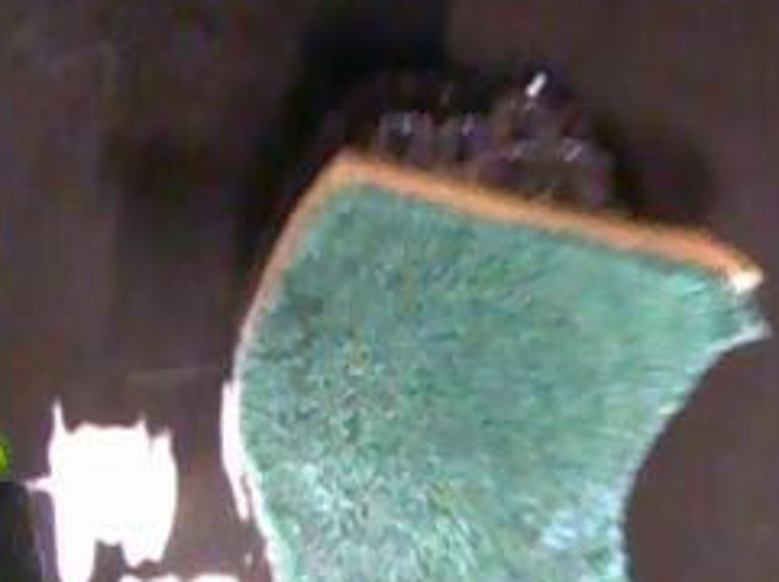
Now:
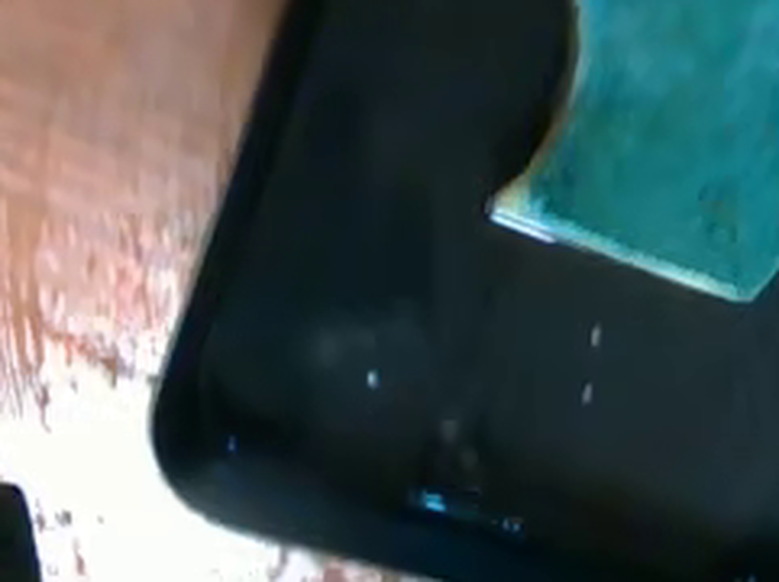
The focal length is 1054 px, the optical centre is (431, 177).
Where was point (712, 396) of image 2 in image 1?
out of view
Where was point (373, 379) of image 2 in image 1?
out of view
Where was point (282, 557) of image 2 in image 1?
out of view
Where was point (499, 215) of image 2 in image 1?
out of view
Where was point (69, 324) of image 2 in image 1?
out of view
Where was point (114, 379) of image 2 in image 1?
out of view
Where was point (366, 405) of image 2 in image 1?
out of view
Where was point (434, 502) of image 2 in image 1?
out of view
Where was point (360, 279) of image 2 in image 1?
out of view
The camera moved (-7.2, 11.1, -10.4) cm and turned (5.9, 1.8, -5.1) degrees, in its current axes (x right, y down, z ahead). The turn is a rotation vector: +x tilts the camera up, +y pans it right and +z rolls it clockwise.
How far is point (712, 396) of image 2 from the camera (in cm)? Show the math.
In image 1: out of view, so can't triangulate
Estimated depth ≈ 28.7 cm
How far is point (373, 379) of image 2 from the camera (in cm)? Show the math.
In image 1: out of view, so can't triangulate
Estimated depth ≈ 27.4 cm
